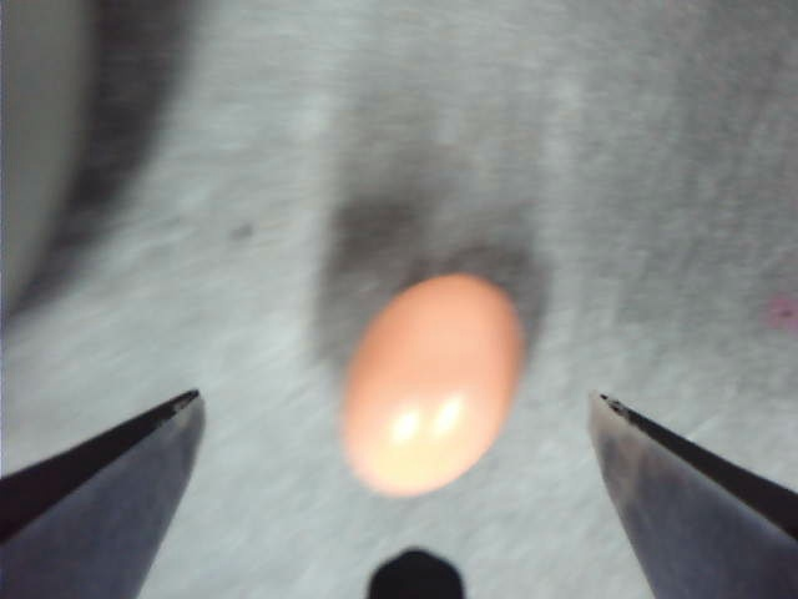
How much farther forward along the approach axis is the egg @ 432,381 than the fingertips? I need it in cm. Roughly 1.5 cm
